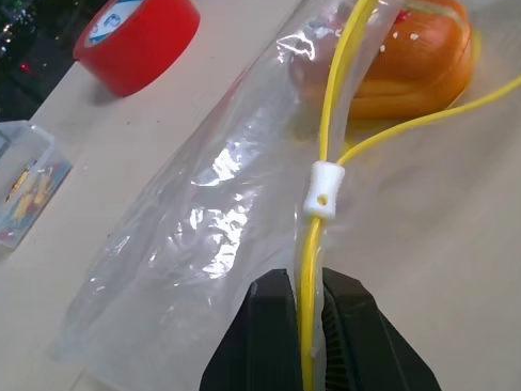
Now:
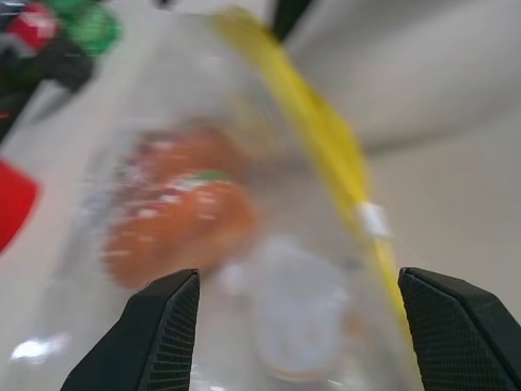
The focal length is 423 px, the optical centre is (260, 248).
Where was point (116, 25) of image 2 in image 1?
out of view
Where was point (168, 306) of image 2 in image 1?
on the gripper
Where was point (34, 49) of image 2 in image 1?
out of view
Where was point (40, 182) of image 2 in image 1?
[198, 11]
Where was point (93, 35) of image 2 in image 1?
out of view
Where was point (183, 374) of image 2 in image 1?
on the gripper
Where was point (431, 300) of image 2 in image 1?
on the gripper
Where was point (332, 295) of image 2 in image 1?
out of view
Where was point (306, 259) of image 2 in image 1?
out of view
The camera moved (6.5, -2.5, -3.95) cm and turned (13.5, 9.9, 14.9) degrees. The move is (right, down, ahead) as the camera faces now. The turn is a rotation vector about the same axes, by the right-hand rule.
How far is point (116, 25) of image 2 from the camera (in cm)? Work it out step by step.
Match in image 1: out of view, so can't triangulate
Depth ≈ 56.8 cm
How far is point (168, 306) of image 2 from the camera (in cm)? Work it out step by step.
Match in image 1: it moves with the camera, so can't triangulate
Depth ≈ 7.6 cm
